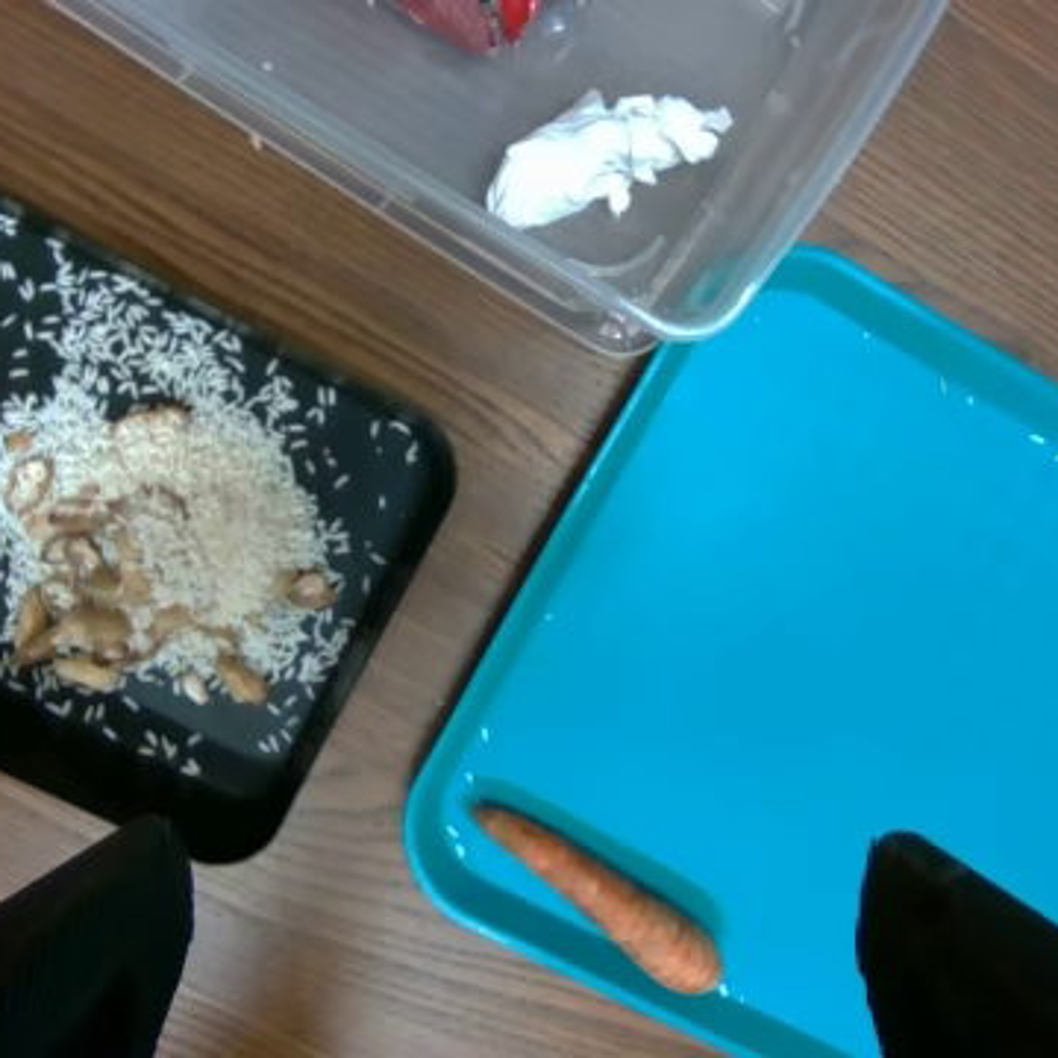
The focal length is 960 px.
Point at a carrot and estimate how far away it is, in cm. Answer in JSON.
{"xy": [648, 927], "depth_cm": 38.4}
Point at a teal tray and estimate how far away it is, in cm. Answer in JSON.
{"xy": [900, 612], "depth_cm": 39.2}
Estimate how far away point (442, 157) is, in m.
0.356
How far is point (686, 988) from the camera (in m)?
0.391
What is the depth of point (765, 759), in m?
0.398
